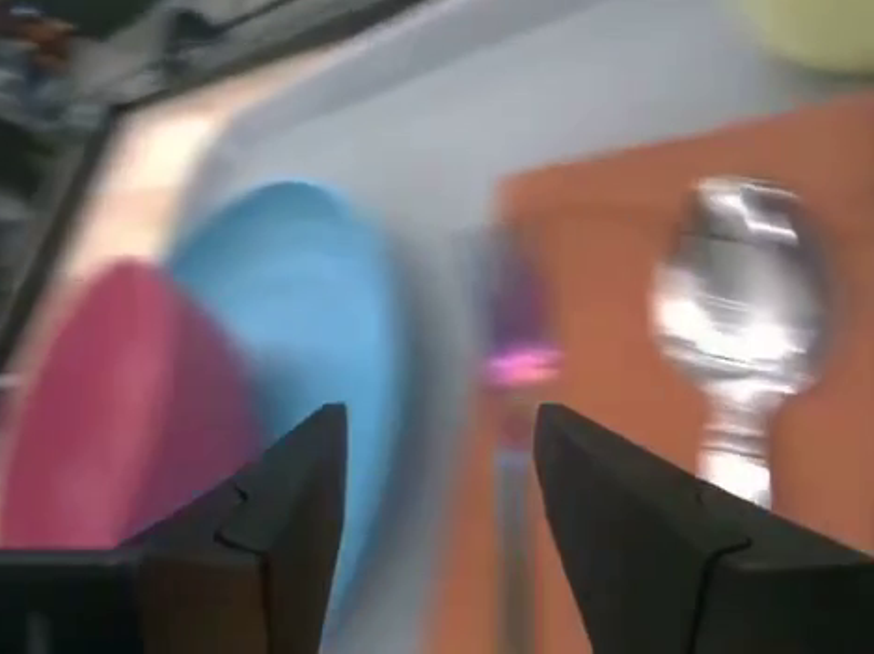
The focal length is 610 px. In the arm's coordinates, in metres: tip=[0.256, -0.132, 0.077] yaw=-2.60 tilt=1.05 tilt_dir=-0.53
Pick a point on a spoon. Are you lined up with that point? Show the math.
Spoon: at (740, 338)
Spot straight below the gripper: (617, 503)
Gap right in the image ≈ 0.041 m
Gap up in the image ≈ 0.034 m
Image right, in the arm's axes = (cos(yaw), sin(yaw)) = (cos(-2.60), sin(-2.60)) = (-0.857, -0.516)
Image up, in the arm's axes = (-sin(yaw), cos(yaw)) = (0.516, -0.857)
Move = gap right × image right + gap up × image up = 0.041 × (-0.857, -0.516) + 0.034 × (0.516, -0.857) = (-0.018, -0.050) m
New position = tip + move = (0.256, -0.132) + (-0.018, -0.050) = (0.238, -0.182) m
Length of the move = √((-0.018)² + (-0.050)²) = 0.053 m
Lined up (within 0.02 m)? 0.053 ≥ 0.02, so no
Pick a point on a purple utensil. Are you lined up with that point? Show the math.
Purple utensil: at (515, 356)
Spot straight below the gripper: (617, 503)
Gap right in the image ≈ -0.023 m
Gap up in the image ≈ 0.050 m
Image right, in the arm's axes = (cos(yaw), sin(yaw)) = (cos(-2.60), sin(-2.60)) = (-0.857, -0.516)
Image up, in the arm's axes = (-sin(yaw), cos(yaw)) = (0.516, -0.857)
Move = gap right × image right + gap up × image up = -0.023 × (-0.857, -0.516) + 0.050 × (0.516, -0.857) = (0.046, -0.031) m
New position = tip + move = (0.256, -0.132) + (0.046, -0.031) = (0.302, -0.163) m
Length of the move = √(0.046² + (-0.031)²) = 0.055 m
Lined up (within 0.02 m)? 0.055 ≥ 0.02, so no
